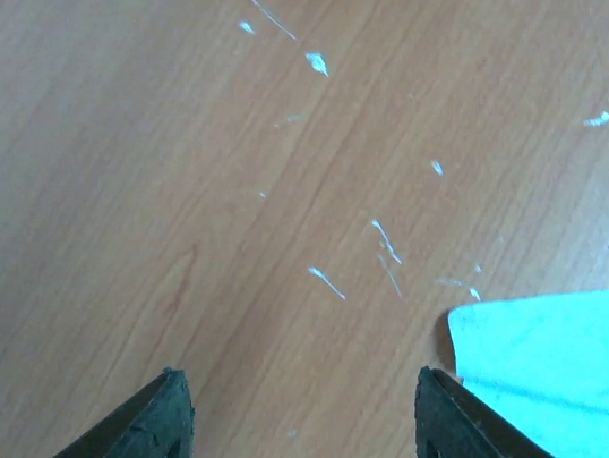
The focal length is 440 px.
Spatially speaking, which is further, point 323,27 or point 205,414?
point 323,27

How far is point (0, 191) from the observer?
0.669 ft

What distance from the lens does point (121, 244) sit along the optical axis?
194mm

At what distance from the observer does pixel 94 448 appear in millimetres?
61

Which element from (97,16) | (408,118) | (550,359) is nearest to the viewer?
(550,359)

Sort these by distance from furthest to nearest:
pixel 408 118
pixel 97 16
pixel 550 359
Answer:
pixel 97 16
pixel 408 118
pixel 550 359

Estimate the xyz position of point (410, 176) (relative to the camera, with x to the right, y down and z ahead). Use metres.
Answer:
(0.045, -0.022, 0.188)

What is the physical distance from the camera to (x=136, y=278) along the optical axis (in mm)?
191

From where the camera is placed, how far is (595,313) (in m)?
0.17

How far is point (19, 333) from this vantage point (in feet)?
0.63

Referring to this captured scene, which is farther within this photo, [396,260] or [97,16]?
[97,16]

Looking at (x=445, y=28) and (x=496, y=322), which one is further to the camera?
(x=445, y=28)

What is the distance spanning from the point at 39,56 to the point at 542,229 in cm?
24.4

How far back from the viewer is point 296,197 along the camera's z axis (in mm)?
191

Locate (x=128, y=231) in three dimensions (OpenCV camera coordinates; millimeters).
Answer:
(-78, 1, 195)

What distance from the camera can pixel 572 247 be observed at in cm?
17.7

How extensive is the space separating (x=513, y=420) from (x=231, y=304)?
11.9 centimetres

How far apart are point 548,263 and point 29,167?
23.2 cm

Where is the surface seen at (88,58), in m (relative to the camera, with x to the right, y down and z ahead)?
(-0.104, -0.082, 0.211)

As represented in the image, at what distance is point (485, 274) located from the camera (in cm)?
17.9

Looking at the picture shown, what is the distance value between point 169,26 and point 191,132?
0.06m

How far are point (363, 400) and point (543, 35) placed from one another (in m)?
0.17

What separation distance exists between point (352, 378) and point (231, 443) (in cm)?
5.6
